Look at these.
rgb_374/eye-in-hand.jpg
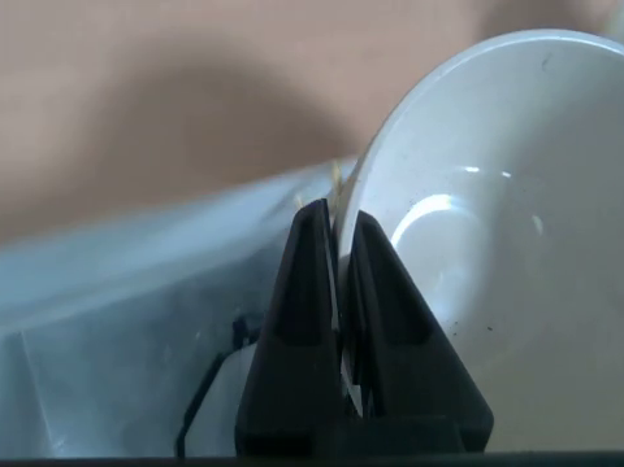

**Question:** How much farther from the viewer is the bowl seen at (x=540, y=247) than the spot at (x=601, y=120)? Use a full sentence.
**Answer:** The extra depth of the bowl seen at (x=540, y=247) over the spot at (x=601, y=120) is 1.2 in.

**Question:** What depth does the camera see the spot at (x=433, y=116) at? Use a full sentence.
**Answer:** By my estimate, the spot at (x=433, y=116) is 5.9 in from the camera.

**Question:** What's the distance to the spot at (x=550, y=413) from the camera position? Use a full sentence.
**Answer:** The depth of the spot at (x=550, y=413) is 6.7 in.

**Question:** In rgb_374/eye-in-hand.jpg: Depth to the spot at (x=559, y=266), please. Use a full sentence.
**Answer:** The distance from the camera to the spot at (x=559, y=266) is 7.4 in.

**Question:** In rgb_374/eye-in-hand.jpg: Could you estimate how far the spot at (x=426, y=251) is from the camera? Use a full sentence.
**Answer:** From where the picture was taken, the spot at (x=426, y=251) is about 7.2 in away.

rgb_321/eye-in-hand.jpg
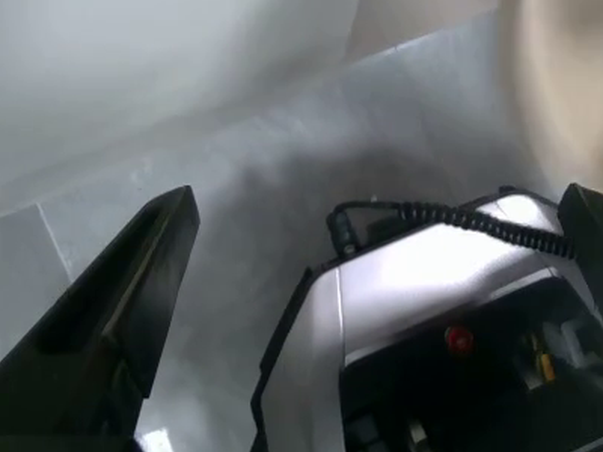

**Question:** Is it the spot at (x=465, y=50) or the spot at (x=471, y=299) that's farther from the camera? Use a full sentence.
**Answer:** Checking the spot at (x=465, y=50) against the spot at (x=471, y=299), the farther from the camera turns out to be the spot at (x=465, y=50).

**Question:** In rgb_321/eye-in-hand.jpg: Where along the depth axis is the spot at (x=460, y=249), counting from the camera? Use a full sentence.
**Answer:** Along the camera's viewing axis, the spot at (x=460, y=249) is 19.1 in out.

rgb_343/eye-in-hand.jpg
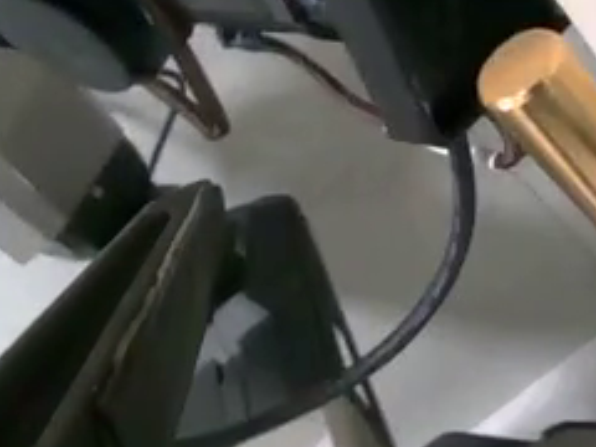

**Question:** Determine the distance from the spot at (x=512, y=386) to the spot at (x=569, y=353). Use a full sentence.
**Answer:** Taking depth into account, the spot at (x=512, y=386) and the spot at (x=569, y=353) are 3.2 in apart.

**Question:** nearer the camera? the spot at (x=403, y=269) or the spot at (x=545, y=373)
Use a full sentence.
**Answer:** The spot at (x=403, y=269) and the spot at (x=545, y=373) differ in depth, and the closer of them is the spot at (x=403, y=269).

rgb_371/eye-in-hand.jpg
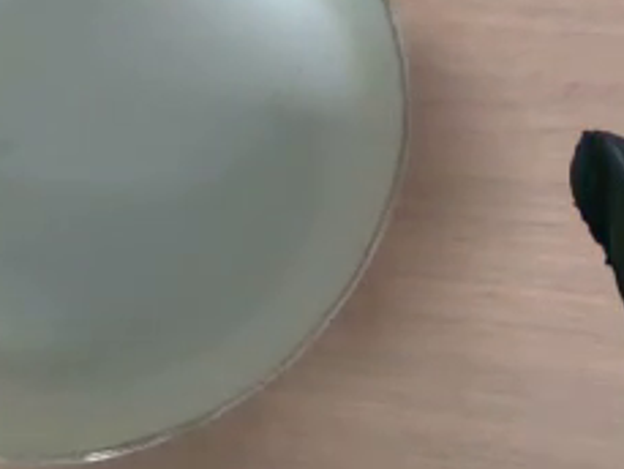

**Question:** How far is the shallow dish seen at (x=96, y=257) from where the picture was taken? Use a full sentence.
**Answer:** From the viewpoint of this photo, the shallow dish seen at (x=96, y=257) is 8.3 in away.

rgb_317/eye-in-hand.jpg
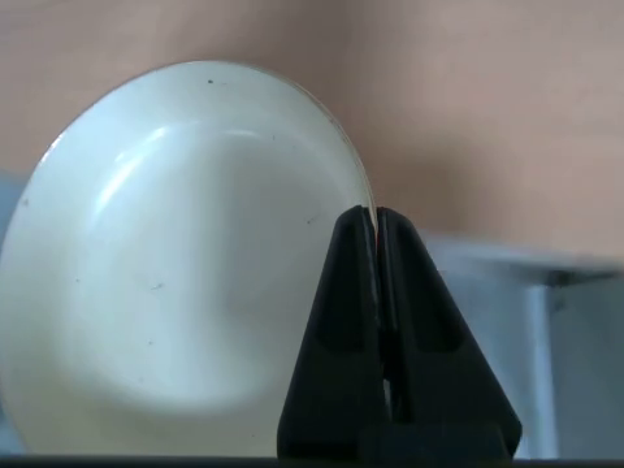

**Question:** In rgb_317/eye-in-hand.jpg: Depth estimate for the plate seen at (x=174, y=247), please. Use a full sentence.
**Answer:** The distance between the lens and the plate seen at (x=174, y=247) is 6.9 in.

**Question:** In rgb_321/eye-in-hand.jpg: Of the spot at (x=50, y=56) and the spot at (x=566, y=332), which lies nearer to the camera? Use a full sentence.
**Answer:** The nearer to the camera, of the spot at (x=50, y=56) and the spot at (x=566, y=332), is the spot at (x=50, y=56).

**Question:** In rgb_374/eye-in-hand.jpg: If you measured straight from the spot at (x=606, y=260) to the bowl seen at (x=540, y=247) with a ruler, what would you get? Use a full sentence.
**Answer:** The actual distance between the spot at (x=606, y=260) and the bowl seen at (x=540, y=247) is close to 1.0 in.

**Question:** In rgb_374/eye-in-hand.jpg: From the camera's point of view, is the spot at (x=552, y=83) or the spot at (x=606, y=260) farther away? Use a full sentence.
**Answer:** Of the spot at (x=606, y=260) and the spot at (x=552, y=83), the one sitting further away is the spot at (x=606, y=260).

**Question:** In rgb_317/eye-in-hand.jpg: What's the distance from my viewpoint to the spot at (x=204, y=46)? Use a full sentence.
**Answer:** The distance from the camera to the spot at (x=204, y=46) is 9.0 in.

